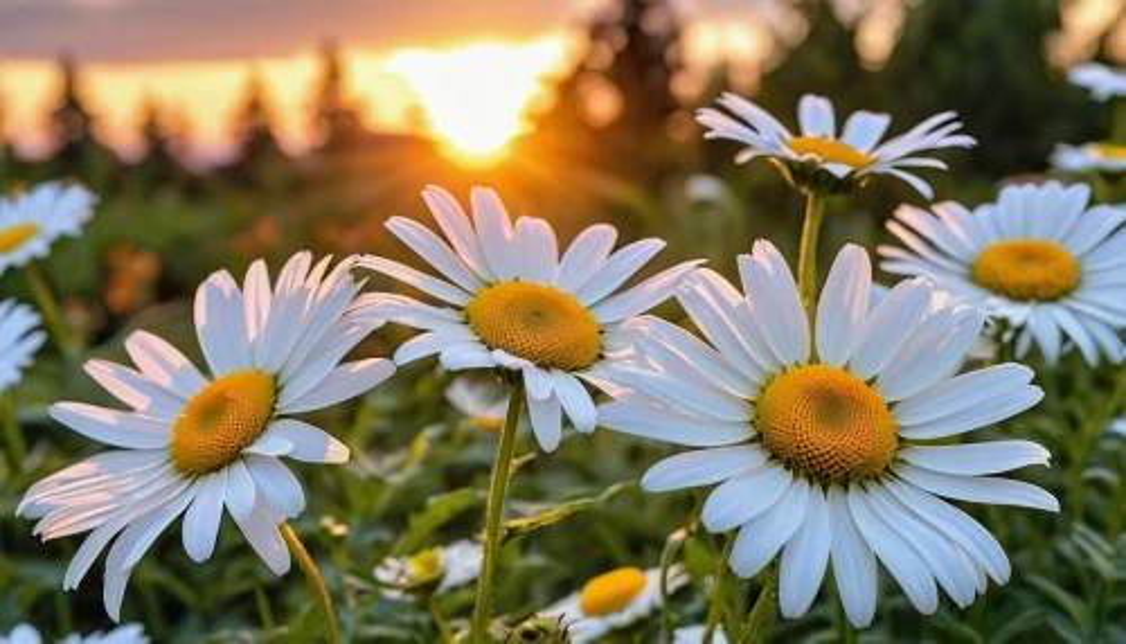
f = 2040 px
Q1. How far does the camera sit from the spot at pixel (706, 401) (centimetres)? Tell me briefly.
A1. Its depth is about 29.6 cm.

Q2. Let me know the depth of the green leaf located at (561, 512). [centimetres] Tell me briefly.
A2. It's about 30.8 cm away.

Q3. How far into the scene is the daisy flower located at (829, 431), counting from the camera (centimetres)? Tell me briefly.
A3. It's about 29.7 cm away.

Q4. How far is the yellow disc floret located at (537, 325) away from the white petal located at (978, 489) (centimetres)? Tell me briefly.
A4. Roughly 7.0 cm.

Q5. Tell me how far into the scene the yellow disc floret located at (537, 325) sits, measured from the camera. [centimetres] Tell me briefly.
A5. Close to 30.9 cm.

Q6. i need the depth for the white petal located at (978, 489)
[centimetres] Tell me briefly.
A6. About 29.8 cm from the camera.

